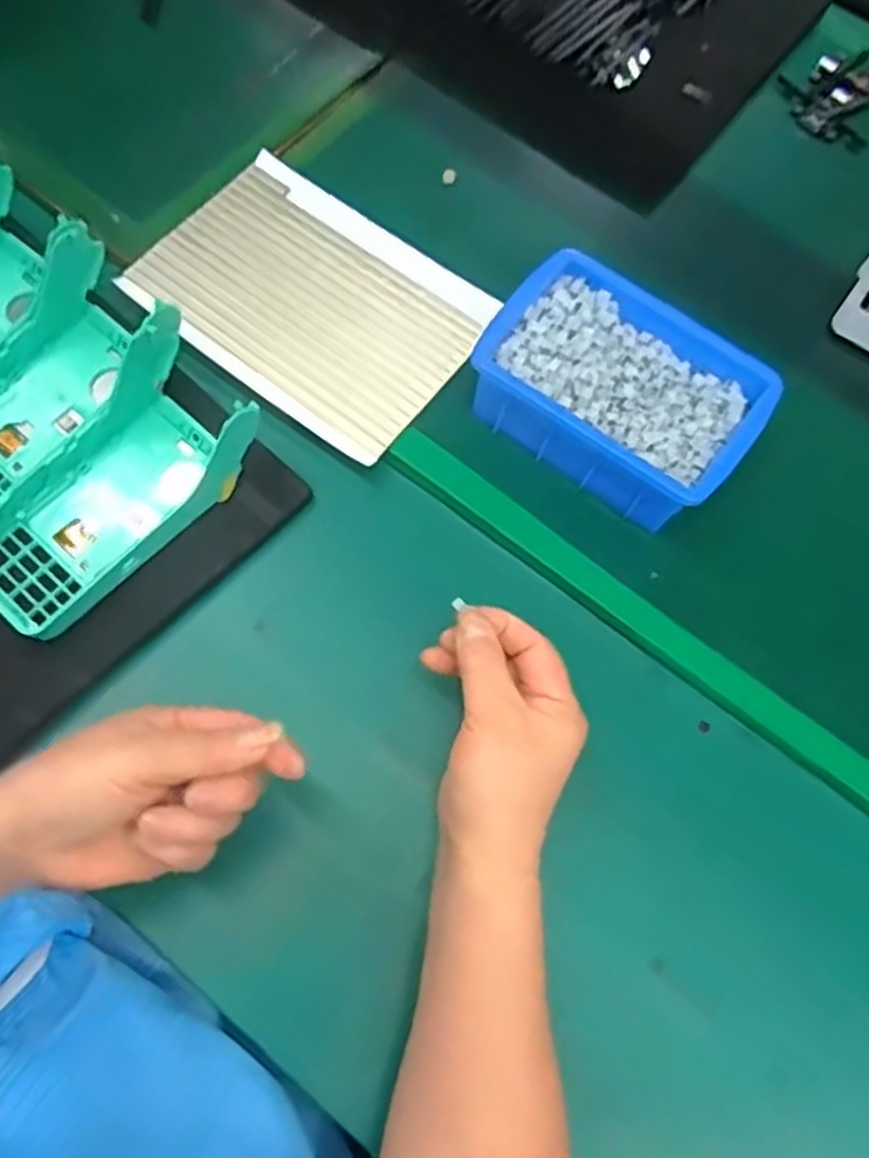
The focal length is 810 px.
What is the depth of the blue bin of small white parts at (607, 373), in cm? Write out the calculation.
Opposite edges: (499, 310), (735, 468)
Physical span ≈ 16.3 cm
Span in pixels = √((735 − 499)² + (468 − 310)²) = 284 px
Depth = focal length × physical span ÷ span in pixels = 810 × 16.3 ÷ 284 = 46.5 cm
